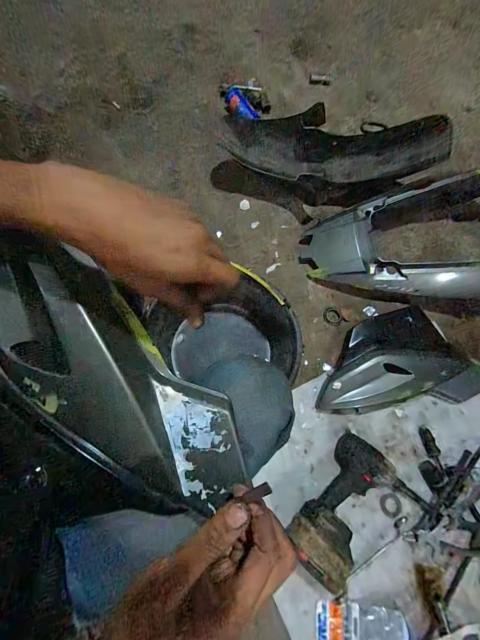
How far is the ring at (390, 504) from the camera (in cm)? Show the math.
Edges: (390, 493), (390, 518)
True size ≈ 5.6 cm
Apparent size = 518 − 493 = 25 px
Focal length ≈ 280 px
Depth = focal length × true size ÷ apparent size = 280 × 5.6 ÷ 25 = 62.7 cm
